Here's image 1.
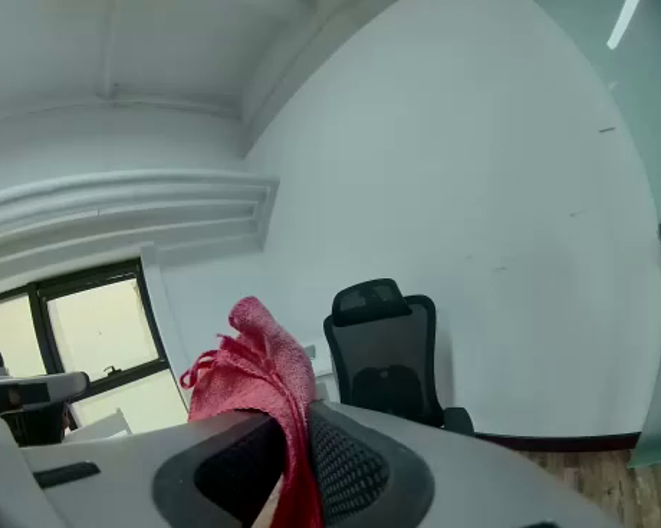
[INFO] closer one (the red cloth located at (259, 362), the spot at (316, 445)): spot at (316, 445)
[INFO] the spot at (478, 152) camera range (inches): 32.8
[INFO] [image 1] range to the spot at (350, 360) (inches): 38.5
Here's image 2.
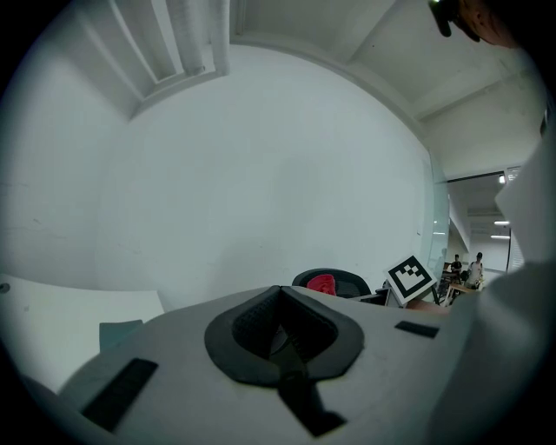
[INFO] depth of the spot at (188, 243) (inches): 19.6
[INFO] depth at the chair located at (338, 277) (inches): 12.9
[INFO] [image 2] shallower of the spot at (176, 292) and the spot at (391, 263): spot at (176, 292)
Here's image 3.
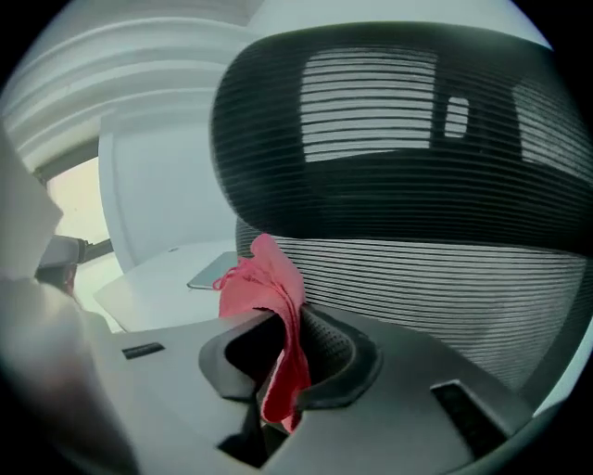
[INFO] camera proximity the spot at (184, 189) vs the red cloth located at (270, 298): red cloth located at (270, 298)
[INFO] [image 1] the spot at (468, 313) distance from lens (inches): 37.4
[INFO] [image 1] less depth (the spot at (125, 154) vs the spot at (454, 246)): spot at (454, 246)
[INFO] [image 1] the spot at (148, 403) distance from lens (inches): 44.4
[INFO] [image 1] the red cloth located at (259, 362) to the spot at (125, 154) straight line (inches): 83.2
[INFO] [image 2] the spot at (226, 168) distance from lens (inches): 21.0
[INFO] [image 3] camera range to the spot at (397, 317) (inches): 3.7
